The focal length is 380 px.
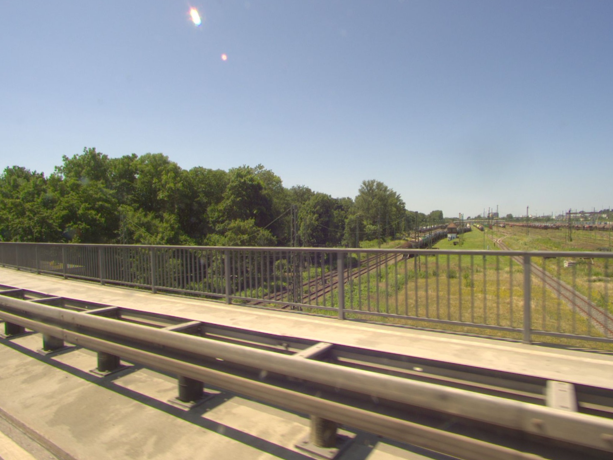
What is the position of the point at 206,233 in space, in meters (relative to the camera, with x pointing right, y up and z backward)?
(-20.22, -0.80, -78.22)

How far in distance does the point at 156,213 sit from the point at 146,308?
7183 centimetres

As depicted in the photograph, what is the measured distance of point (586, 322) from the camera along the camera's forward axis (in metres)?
35.4

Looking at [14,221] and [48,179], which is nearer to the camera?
[14,221]

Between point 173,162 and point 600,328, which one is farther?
point 173,162

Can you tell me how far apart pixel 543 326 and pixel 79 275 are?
121ft

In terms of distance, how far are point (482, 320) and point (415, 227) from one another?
102ft

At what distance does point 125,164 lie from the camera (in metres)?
73.1

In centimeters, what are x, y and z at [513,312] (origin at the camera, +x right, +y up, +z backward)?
(2182, -839, -3913)

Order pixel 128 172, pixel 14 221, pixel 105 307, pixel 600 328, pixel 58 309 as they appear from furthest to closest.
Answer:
pixel 128 172 → pixel 14 221 → pixel 600 328 → pixel 105 307 → pixel 58 309

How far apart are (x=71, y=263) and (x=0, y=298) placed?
683 centimetres

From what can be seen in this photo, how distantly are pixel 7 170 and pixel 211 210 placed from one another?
114 feet

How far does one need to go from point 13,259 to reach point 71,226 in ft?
127

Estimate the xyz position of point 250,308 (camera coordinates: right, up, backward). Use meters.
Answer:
(-6.89, -9.33, -47.34)

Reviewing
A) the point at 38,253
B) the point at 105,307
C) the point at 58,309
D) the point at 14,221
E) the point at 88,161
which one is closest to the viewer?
the point at 58,309

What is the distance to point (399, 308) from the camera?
140 feet

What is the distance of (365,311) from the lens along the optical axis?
125ft

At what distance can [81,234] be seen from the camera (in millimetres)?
52391

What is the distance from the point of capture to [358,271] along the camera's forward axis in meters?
5.22

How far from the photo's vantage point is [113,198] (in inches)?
2411

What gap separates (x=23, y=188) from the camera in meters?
53.1

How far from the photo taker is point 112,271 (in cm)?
924

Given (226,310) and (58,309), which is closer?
(58,309)
